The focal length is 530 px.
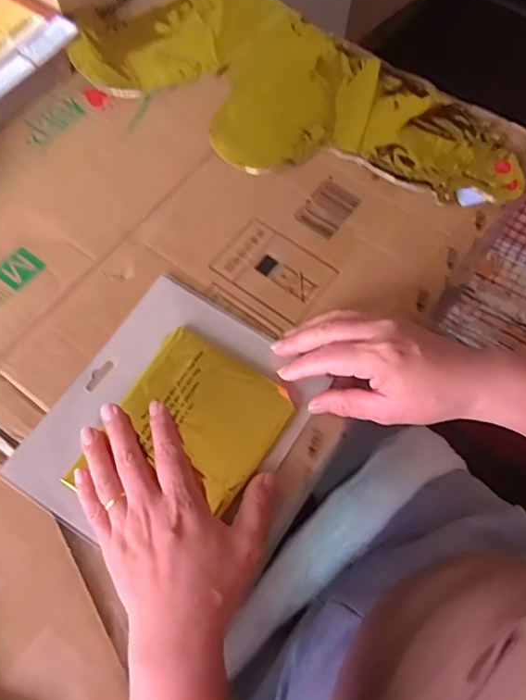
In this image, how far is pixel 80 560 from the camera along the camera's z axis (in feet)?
1.160

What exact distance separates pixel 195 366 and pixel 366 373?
0.425ft

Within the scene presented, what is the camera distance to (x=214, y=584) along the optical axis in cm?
31.2

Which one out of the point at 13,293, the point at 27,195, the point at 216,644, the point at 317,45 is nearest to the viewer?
the point at 216,644

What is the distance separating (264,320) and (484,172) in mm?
254

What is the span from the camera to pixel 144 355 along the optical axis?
0.410 meters

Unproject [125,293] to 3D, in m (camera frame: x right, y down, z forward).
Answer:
(-0.114, -0.047, 0.436)

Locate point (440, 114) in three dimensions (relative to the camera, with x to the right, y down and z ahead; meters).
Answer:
(0.173, -0.229, 0.529)

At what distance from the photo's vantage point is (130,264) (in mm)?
447

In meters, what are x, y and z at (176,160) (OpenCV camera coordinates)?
(-0.081, -0.177, 0.500)

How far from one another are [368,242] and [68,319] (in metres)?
0.263

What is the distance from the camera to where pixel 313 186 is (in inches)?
19.28

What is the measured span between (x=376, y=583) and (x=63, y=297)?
14.29 inches

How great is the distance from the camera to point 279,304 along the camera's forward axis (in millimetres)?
441

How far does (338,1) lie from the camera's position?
4.318 ft

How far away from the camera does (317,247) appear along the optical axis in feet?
1.522

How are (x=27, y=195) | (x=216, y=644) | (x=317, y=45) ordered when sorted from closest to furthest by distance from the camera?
(x=216, y=644) < (x=27, y=195) < (x=317, y=45)

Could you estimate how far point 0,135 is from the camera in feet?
1.685

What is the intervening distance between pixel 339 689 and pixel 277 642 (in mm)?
184

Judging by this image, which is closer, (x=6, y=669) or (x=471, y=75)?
(x=6, y=669)

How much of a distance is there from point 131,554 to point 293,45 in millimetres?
510

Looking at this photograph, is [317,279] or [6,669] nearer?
[6,669]

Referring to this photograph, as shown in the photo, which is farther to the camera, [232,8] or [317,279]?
[232,8]
